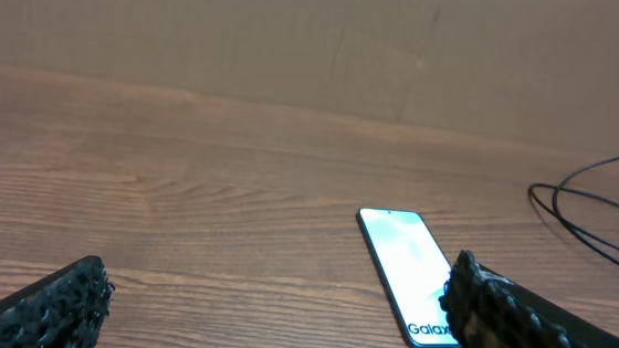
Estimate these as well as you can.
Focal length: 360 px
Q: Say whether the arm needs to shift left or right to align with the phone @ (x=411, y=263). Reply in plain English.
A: With the gripper as reference, the phone @ (x=411, y=263) sits to the right.
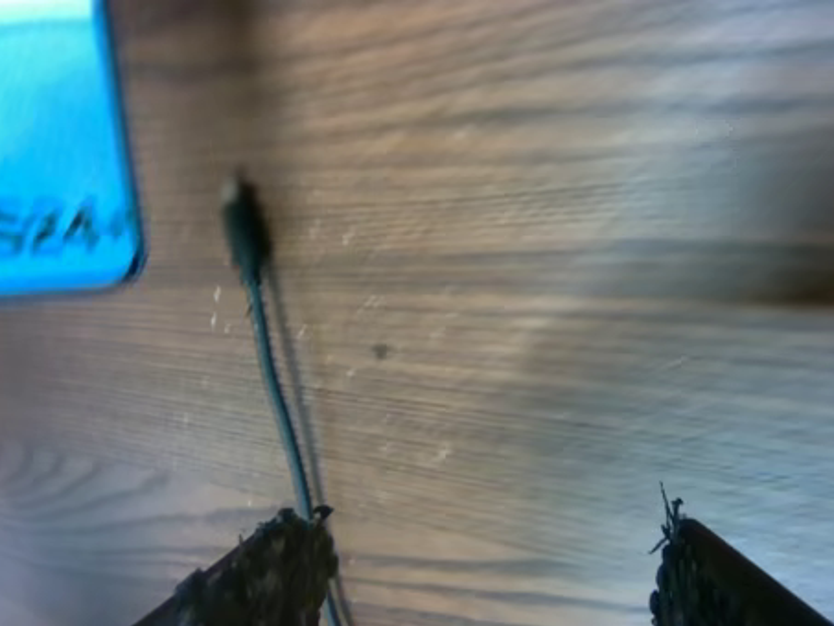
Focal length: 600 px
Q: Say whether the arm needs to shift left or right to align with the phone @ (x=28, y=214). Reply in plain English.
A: With the gripper as reference, the phone @ (x=28, y=214) sits to the left.
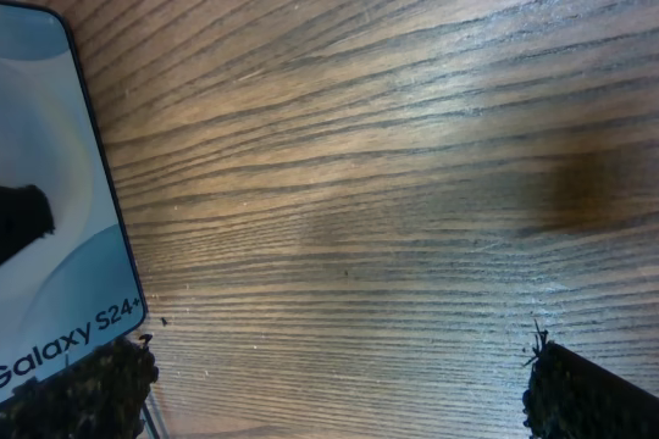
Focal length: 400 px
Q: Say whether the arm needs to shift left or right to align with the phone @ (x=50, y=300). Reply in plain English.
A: With the gripper as reference, the phone @ (x=50, y=300) sits to the left.
